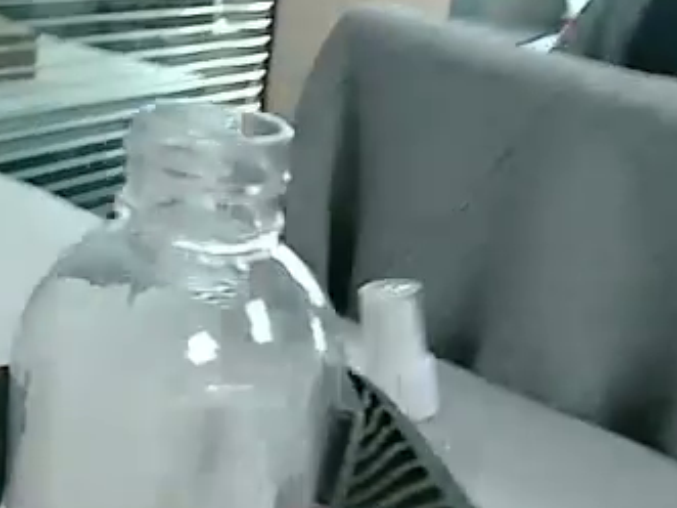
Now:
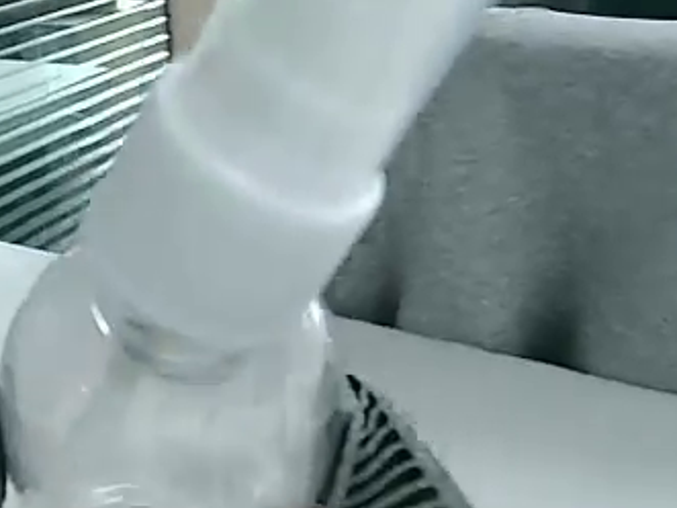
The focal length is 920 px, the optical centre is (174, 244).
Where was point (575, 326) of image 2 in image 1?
[656, 402]
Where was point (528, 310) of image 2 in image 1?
[609, 377]
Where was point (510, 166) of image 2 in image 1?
[623, 224]
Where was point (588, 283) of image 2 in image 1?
out of view
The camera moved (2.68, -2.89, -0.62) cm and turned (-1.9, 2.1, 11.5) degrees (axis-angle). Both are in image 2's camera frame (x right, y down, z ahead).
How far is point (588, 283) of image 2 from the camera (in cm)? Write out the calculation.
In image 1: out of view, so can't triangulate
Depth by eye ≈ 48.9 cm
